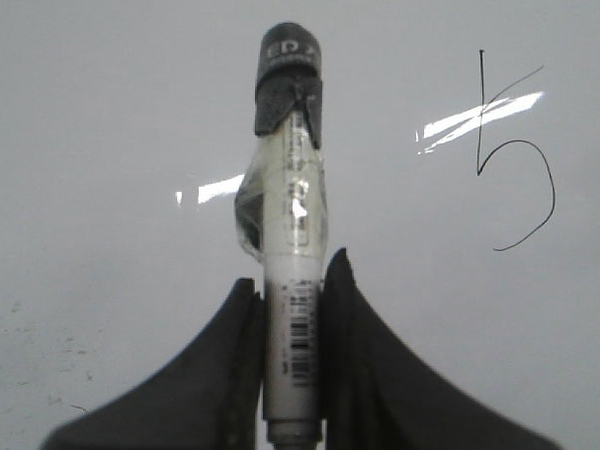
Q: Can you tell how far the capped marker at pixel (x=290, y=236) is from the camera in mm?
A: 119 millimeters.
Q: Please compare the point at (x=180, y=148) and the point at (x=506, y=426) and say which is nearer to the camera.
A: The point at (x=506, y=426).
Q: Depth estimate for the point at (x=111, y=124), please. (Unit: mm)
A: 336 millimeters.
